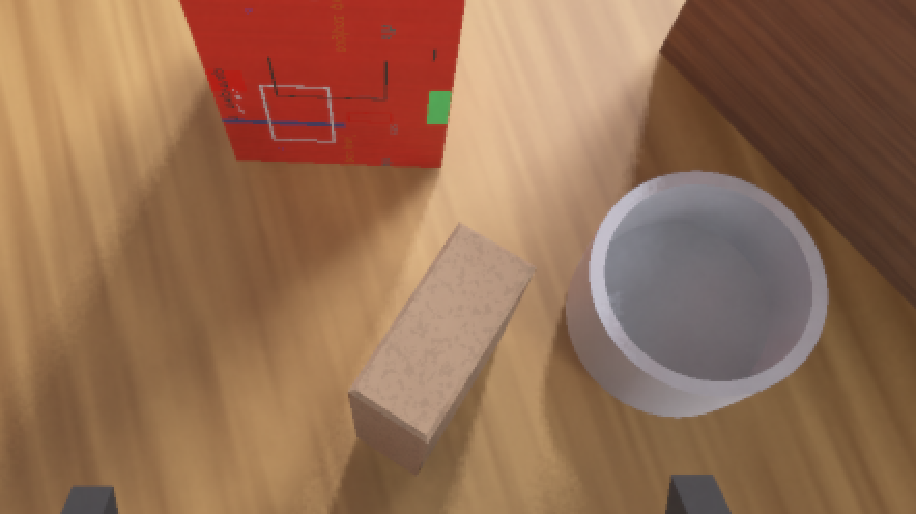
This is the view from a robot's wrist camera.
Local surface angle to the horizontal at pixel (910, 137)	90°
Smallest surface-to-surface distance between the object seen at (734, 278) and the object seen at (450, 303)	1.4 centimetres
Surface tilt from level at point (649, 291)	0°
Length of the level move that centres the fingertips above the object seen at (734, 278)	7.3 centimetres
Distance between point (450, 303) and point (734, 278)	7.7 centimetres
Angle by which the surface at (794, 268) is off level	90°
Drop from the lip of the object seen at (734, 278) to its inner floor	1.9 centimetres
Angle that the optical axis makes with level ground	71°
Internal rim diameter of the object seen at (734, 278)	3.7 centimetres
